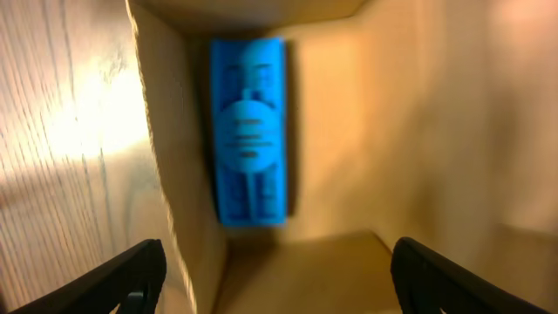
Relative to my fingers, the blue block at column 250, row 131 is on my left.
Counting only the direction the gripper points, the blue block at column 250, row 131 is ahead of the jaw tips by 0.124 meters.
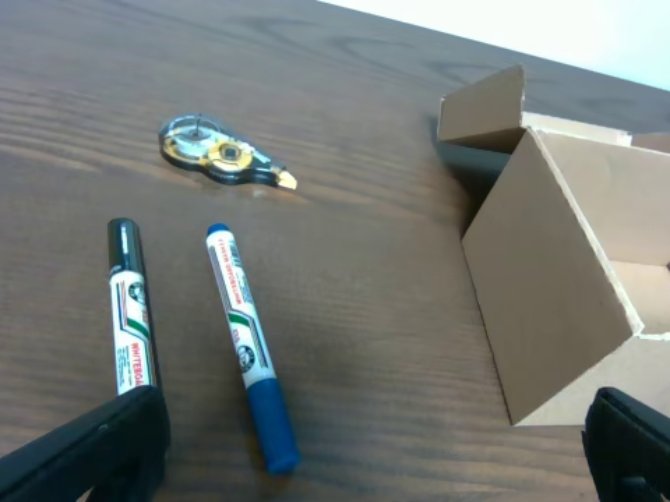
Relative to my fingers, the blue marker at column 247, row 350 is on my left.
Counting only the direction the gripper points, the black marker at column 130, row 321 is ahead of the jaw tips by 0.102 meters.
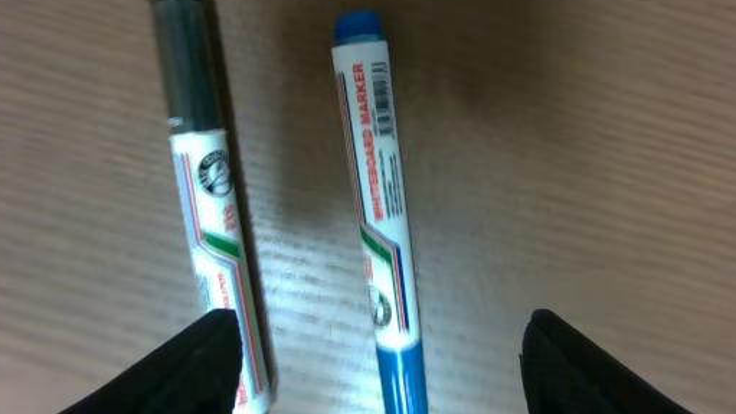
Relative to my fingers, the black-capped marker at column 208, row 211 is on my left.
Counting only the direction the gripper points, the black-capped marker at column 208, row 211 is ahead of the jaw tips by 0.045 meters.
